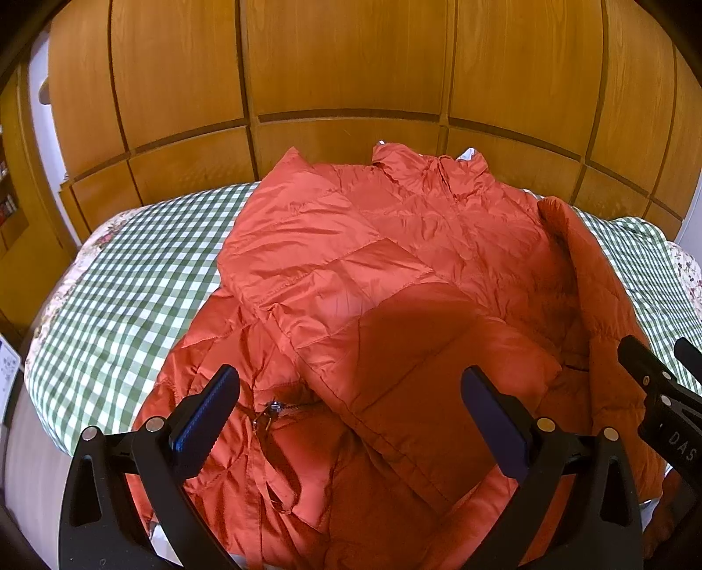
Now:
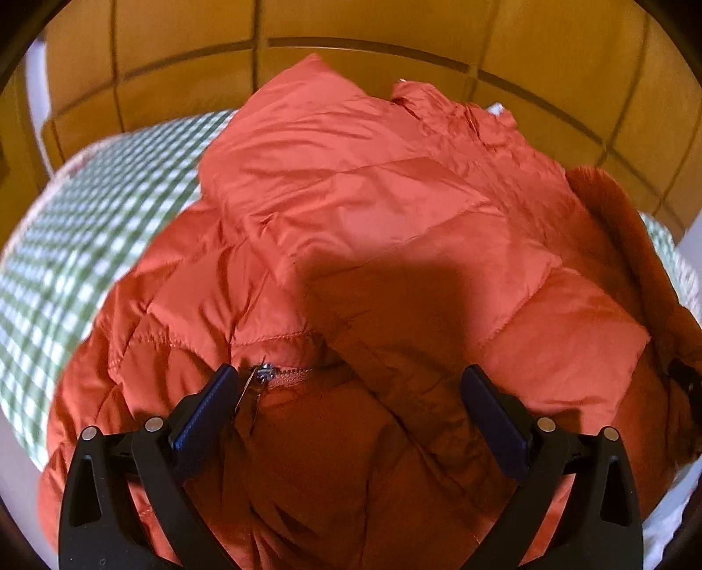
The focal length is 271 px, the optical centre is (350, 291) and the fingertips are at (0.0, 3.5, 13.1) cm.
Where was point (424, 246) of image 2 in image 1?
[377, 316]
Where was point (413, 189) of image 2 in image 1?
[369, 274]
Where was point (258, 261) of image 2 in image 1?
[268, 336]
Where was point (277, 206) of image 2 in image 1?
[276, 298]
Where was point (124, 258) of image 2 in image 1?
[168, 330]
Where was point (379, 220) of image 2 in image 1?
[344, 301]
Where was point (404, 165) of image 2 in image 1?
[365, 254]
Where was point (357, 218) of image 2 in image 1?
[329, 302]
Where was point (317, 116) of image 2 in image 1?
[300, 216]
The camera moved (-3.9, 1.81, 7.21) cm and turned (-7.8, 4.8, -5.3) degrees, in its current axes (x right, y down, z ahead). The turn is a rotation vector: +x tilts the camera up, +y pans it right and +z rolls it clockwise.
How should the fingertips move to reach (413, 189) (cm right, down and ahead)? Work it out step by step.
In image 1: (369, 274)
Lens distortion: too large to triangulate
Depth by eye ≈ 15.7 cm
Right of the camera ≈ 3.9 cm
Down from the camera ≈ -6.4 cm
Offset = (right, down, depth) - fingertips = (3.9, -6.4, 15.7) - (0.0, 3.5, 13.1) = (3.9, -9.9, 2.6) cm
If I closed now, would that point be between the fingertips? no
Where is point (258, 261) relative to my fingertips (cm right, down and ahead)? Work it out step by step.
In image 1: (268, 336)
Lens distortion: too large to triangulate
Depth by eye ≈ 15.0 cm
Right of the camera ≈ -5.4 cm
Down from the camera ≈ -1.8 cm
Offset = (right, down, depth) - fingertips = (-5.4, -1.8, 15.0) - (0.0, 3.5, 13.1) = (-5.4, -5.3, 1.9) cm
If I closed now, would that point be between the fingertips? no
